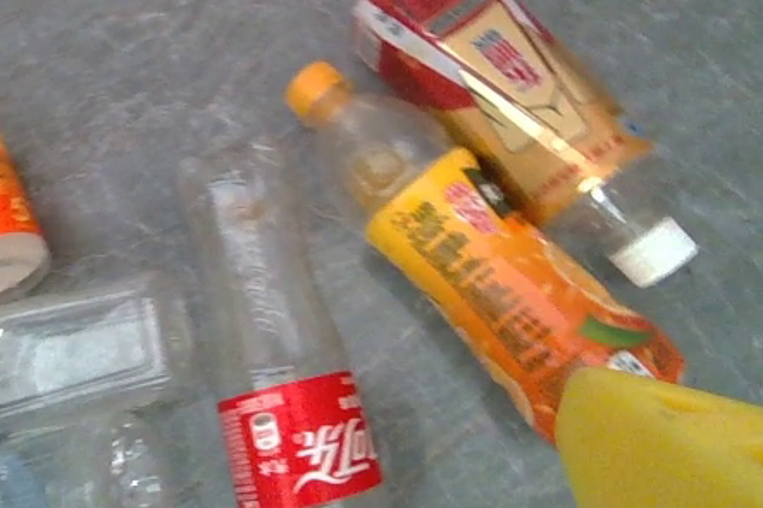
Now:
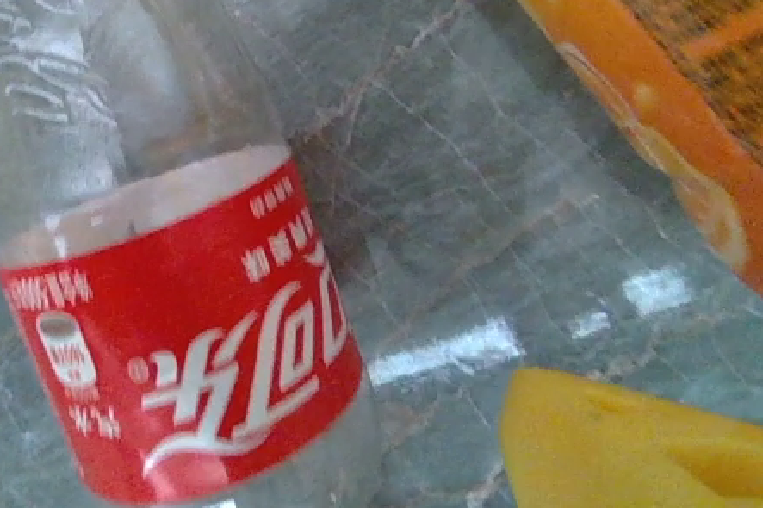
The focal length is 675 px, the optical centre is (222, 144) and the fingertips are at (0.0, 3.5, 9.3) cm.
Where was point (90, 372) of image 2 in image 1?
[275, 440]
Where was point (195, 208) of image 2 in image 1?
[322, 374]
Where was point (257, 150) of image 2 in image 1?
[342, 360]
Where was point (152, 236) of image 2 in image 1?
[306, 381]
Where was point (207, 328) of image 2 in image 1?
[325, 424]
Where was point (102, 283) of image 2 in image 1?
[288, 397]
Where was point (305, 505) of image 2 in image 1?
out of view
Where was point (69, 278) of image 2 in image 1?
[273, 396]
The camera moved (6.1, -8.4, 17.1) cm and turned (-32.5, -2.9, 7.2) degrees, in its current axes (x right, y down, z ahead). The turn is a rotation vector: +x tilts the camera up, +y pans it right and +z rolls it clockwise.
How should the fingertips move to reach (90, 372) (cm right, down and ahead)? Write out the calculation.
In image 1: (275, 440)
Lens distortion: small
With the camera's turn undone = (275, 440) rotated by (32.5, 2.9, -7.2) degrees = (316, 30)
Shift in y = 30 − 372 = -342 px
Pixels from centre = 30 − 144 = -114 px
Depth = (focal length × move down − pixels from centre × move ahead) ÷ shift = (675 × (-8.4) − (-114) × 17.1) ÷ (-342) = (-5670 − (-1949.4)) ÷ (-342) = -3720.6 ÷ (-342) = 10.9 cm
Right of the camera = (x − centre x) × depth ÷ focal length = (90 − 222) × 10.9 ÷ 675 = -2.1 cm
Down from the camera = (y − centre y) × depth ÷ focal length = (372 − 144) × 10.9 ÷ 675 = 3.7 cm
From the fingertips = (right, down, depth) − fingertips = (-2.1, 3.7, 10.9) − (0.0, 3.5, 9.3) = (-2.1, 0.2, 1.6) cm
Between the fingers? maybe
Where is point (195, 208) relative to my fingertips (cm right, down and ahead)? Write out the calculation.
In image 1: (322, 374)
Lens distortion: small
With the camera's turn undone = (322, 374) rotated by (32.5, 2.9, -7.2) degrees = (359, -36)
Shift in y = -36 − 208 = -244 px
Pixels from centre = -36 − 144 = -180 px
Depth = (focal length × move down − pixels from centre × move ahead) ÷ shift = (675 × (-8.4) − (-180) × 17.1) ÷ (-244) = (-5670 − (-3078)) ÷ (-244) = -2592 ÷ (-244) = 10.6 cm
Right of the camera = (x − centre x) × depth ÷ focal length = (195 − 222) × 10.6 ÷ 675 = -0.4 cm
Down from the camera = (y − centre y) × depth ÷ focal length = (208 − 144) × 10.6 ÷ 675 = 1.0 cm
From the fingertips = (right, down, depth) − fingertips = (-0.4, 1.0, 10.6) − (0.0, 3.5, 9.3) = (-0.4, -2.5, 1.3) cm
Between the fingers? no
